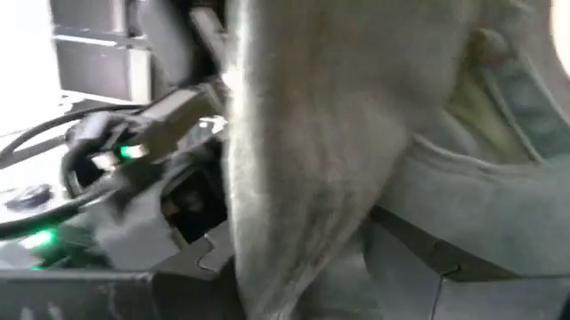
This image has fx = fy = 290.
### Quick one: depth of point (190, 71)?
I'd say 0.5 ft.

### quick check: point (152, 218) or point (92, 28) closer to cam?
Point (152, 218).

### Depth reading at point (73, 24)?
Close to 8.5 ft.

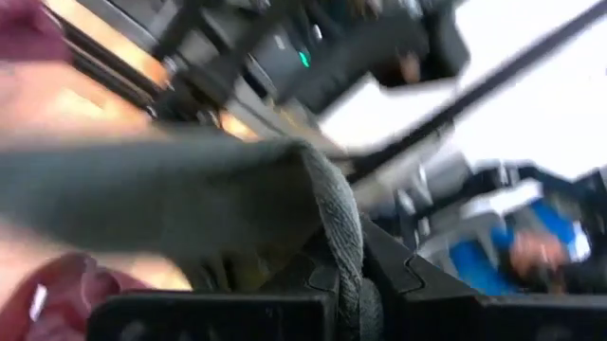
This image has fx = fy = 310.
### Quick one: depth of point (154, 129)?
I'd say 1.9 ft.

### quick check: point (375, 150) or point (41, 108) closer to cam?
Point (41, 108).

### Depth reading at point (193, 89)?
Close to 1.8 ft.

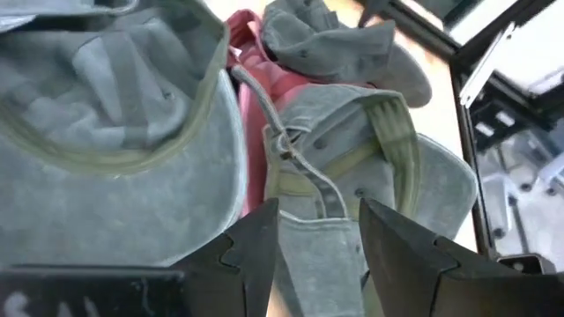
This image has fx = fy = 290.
### Quick one: depth of point (63, 85)?
I'd say 0.7 ft.

### quick check: point (147, 160) or point (421, 154) closer to cam?
Point (147, 160).

### Depth reading at point (132, 254)?
Close to 0.6 ft.

